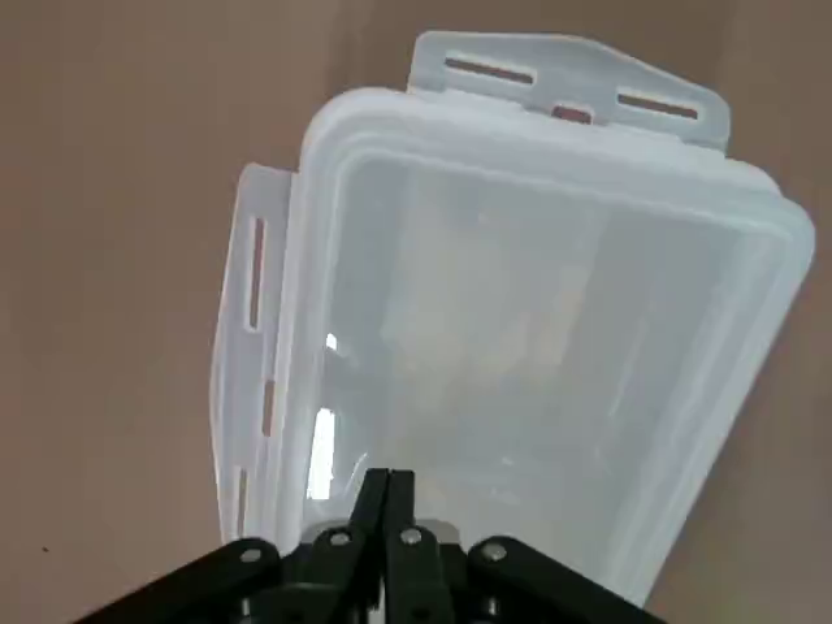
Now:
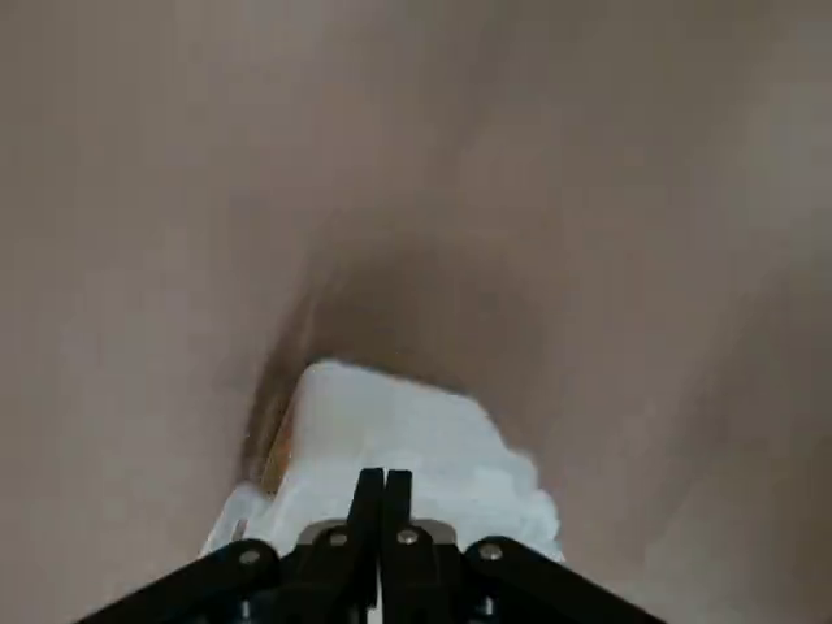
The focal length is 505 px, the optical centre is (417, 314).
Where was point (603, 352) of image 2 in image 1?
[814, 63]
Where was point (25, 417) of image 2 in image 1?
[77, 256]
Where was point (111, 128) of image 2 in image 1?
out of view
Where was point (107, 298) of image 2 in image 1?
[126, 79]
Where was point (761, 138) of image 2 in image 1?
out of view
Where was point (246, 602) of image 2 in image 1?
on the gripper
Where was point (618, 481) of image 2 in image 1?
out of view
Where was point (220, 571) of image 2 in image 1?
on the gripper
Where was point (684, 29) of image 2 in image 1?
out of view
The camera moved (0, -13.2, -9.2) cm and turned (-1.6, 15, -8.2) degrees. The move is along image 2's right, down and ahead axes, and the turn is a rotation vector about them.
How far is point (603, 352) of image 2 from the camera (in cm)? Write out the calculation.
Match in image 1: (814, 63)
Lens distortion: small
Corrected for the turn = (814, 63) rotated by (1.6, -15, 8.2) degrees = (663, 128)
Disparity in y = 128 - 352 = -224 px
Pixels from centre = 128 - 314 = -186 px
Depth = (focal length * move down - pixels from centre * move ahead) / disparity = (505 * (-13.2) - (-186) * (-9.2)) / (-224) = (-6666 - 1711.2) / (-224) = -8377.2 / (-224) = 37.4 cm
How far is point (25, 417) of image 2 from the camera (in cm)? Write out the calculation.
Match in image 1: (77, 256)
Lens distortion: small
Corrected for the turn = (77, 256) rotated by (1.6, -15, 8.2) degrees = (-148, 153)
Disparity in y = 153 - 417 = -264 px
Pixels from centre = 153 - 314 = -161 px
Depth = (focal length * move down - pixels from centre * move ahead) / disparity = (505 * (-13.2) - (-161) * (-9.2)) / (-264) = (-6666 - 1481.2) / (-264) = -8147.2 / (-264) = 30.9 cm
